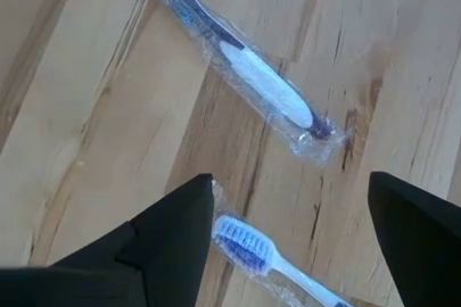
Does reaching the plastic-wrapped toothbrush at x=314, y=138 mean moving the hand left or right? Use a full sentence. From the hand's current position, the plastic-wrapped toothbrush at x=314, y=138 is to the right.
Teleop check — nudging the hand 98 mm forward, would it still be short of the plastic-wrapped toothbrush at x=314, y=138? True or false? False.
